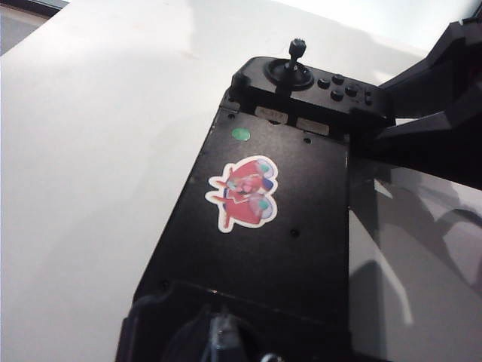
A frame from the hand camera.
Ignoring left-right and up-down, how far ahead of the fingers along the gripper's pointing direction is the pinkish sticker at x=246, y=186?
Approximately 77 mm.
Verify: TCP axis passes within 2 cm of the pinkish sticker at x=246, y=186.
Yes.
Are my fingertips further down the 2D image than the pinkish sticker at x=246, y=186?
Yes.
